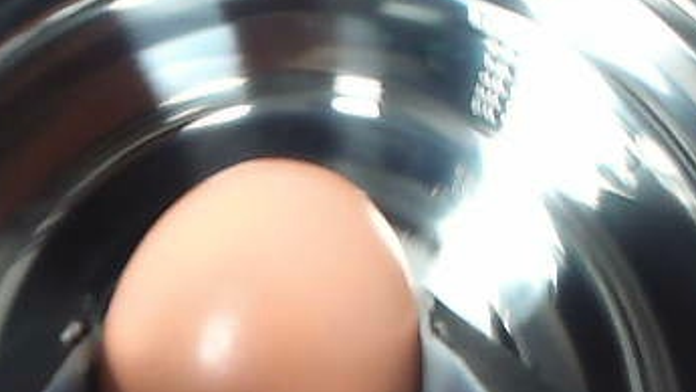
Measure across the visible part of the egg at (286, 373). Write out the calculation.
True span ≈ 4.1 cm
Endpoints: (97, 373), (418, 373)
Span in the image = 418 - 97 = 321 px
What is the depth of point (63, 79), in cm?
22.0
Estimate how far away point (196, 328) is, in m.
0.11
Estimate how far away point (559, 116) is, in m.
0.20
